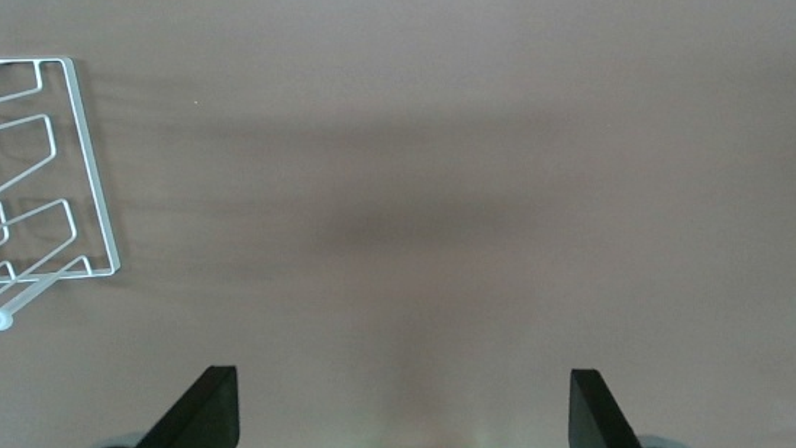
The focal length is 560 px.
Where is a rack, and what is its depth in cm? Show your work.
Location: (39, 173)
Opposite edges: (47, 57), (47, 287)
Size in the image = 287 - 57 = 230 px
Real size: about 23.6 cm
Distance = focal length * real size / size in the image = 560 * 23.6 / 230 = 57.5 cm
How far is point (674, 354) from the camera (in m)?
0.67
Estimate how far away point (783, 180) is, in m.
0.61
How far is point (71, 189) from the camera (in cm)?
57.3
